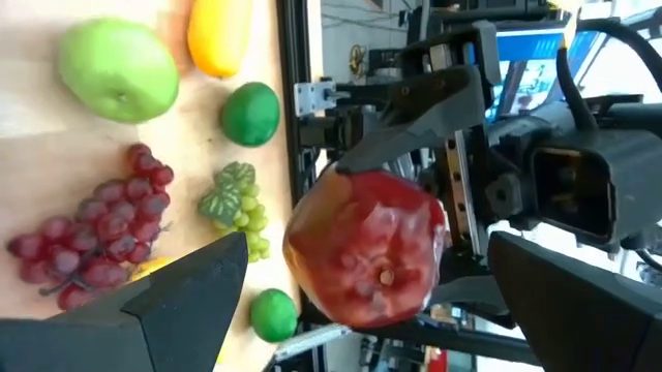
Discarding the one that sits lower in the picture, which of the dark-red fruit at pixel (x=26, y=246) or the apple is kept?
The apple
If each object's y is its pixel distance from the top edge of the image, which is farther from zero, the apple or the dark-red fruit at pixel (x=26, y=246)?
The dark-red fruit
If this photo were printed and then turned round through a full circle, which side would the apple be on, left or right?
Left
